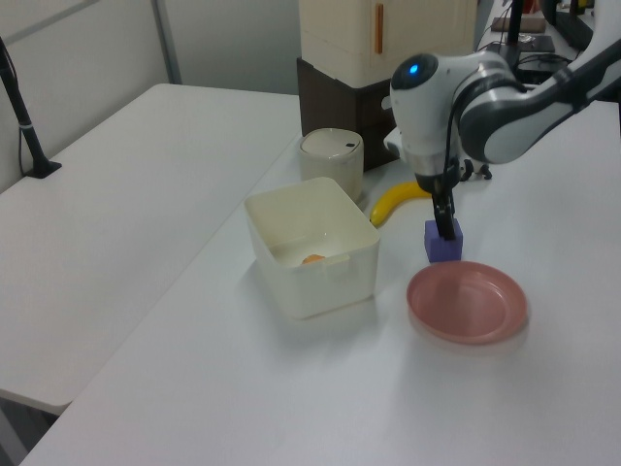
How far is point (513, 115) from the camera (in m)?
0.765
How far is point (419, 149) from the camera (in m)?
0.898
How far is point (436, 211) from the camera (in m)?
0.976
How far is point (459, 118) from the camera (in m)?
0.828
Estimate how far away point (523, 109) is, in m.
0.762
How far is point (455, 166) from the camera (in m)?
0.950
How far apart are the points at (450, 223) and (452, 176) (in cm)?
8.2
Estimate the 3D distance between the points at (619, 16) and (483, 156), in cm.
23.2
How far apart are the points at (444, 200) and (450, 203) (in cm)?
2.5
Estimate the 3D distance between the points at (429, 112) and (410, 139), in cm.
6.5
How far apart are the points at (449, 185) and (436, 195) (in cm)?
2.9
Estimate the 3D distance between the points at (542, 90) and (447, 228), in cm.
30.9
